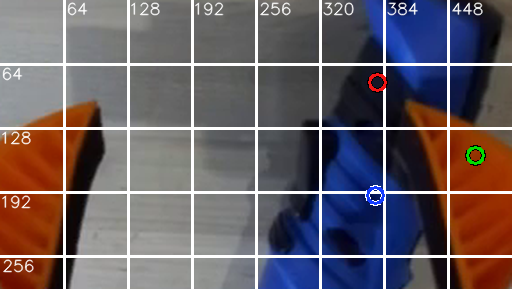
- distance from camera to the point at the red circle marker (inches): 7.8
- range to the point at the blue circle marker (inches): 8.2
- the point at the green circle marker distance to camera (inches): 6.2
